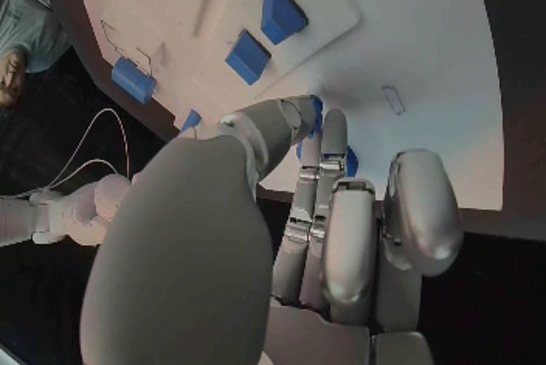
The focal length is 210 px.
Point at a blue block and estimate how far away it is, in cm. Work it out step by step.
Pixel: (281, 14)
Edge pixels: (264, 1), (293, 33)
Size in the image = sqrt((293 - 264)**2 + (33 - 1)**2) = 43 px
True size ~ 1.8 cm
Distance = focal length * true size / size in the image = 210 * 1.8 / 43 = 8.8 cm
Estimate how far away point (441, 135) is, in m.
0.105
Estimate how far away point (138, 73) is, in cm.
23.7
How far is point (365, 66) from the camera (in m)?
0.103
